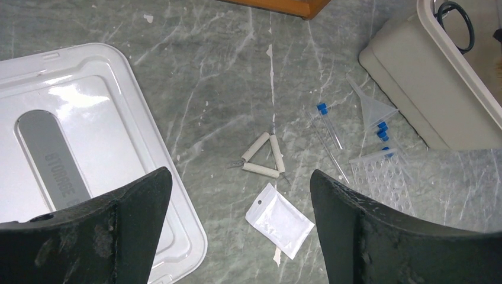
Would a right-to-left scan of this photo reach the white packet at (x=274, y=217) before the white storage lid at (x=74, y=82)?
Yes.
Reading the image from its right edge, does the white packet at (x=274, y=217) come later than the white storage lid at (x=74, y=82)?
No.
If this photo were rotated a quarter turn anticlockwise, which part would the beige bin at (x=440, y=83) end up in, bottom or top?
Top.
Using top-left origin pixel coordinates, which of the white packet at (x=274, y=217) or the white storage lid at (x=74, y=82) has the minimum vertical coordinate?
The white storage lid.
